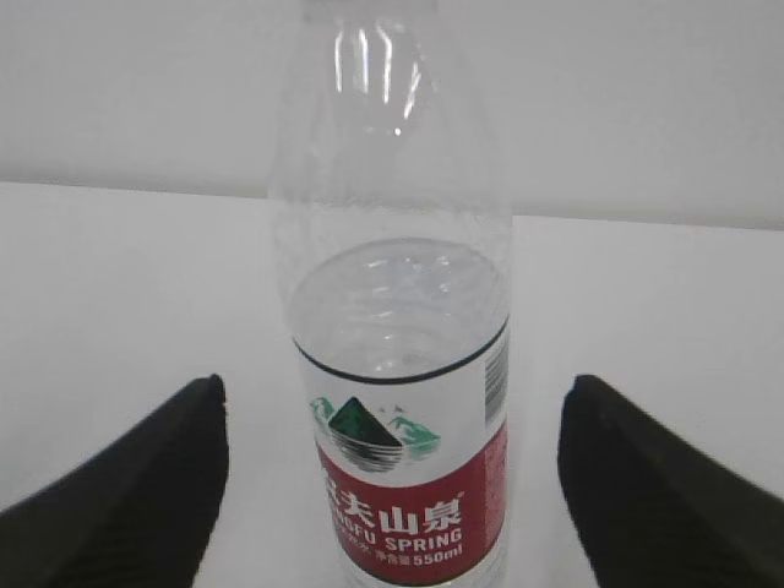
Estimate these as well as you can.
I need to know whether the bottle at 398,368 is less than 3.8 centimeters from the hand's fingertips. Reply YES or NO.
YES
